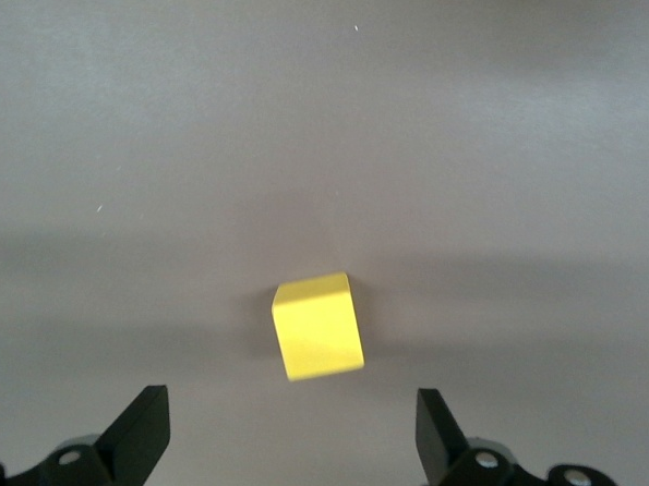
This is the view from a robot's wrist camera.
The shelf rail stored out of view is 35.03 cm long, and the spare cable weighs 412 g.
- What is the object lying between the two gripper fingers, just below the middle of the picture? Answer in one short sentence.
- It is a plain yellow block.
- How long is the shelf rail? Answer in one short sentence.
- The shelf rail is 35.03 cm long.
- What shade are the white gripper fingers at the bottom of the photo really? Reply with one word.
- Black
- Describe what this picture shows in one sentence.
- A single yellow block sits on a plain grey surface, with two black gripper fingers reaching in from the bottom corners.
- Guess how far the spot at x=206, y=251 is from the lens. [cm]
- 29.4 cm
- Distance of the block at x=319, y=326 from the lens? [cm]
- 26.0 cm
